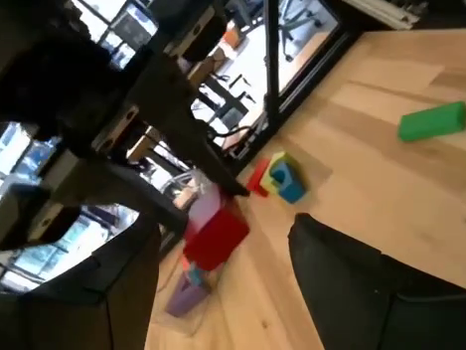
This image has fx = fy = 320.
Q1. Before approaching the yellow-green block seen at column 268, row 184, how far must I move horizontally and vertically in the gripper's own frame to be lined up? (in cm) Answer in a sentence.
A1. The gripper should go 10.4 cm to the right and 12.9 cm down.

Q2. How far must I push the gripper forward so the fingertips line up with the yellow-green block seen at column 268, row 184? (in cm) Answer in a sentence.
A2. That'd be 36.6 cm.

